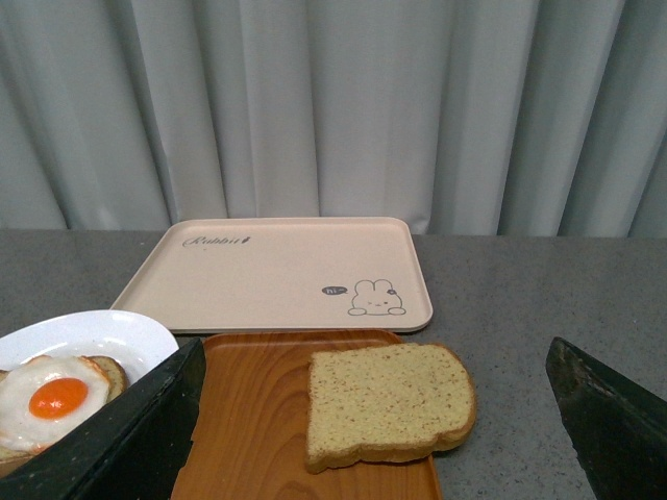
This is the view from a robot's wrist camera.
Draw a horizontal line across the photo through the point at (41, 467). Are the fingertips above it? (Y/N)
Y

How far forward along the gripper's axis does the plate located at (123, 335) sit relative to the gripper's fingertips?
~256 mm

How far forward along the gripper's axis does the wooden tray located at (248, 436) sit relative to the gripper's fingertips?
~151 mm

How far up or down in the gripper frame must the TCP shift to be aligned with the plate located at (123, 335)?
Down 221 mm

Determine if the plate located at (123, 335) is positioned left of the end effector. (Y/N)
Y

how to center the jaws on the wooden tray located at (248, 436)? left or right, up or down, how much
Left 81 mm, down 241 mm

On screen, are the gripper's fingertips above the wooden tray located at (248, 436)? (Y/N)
Y

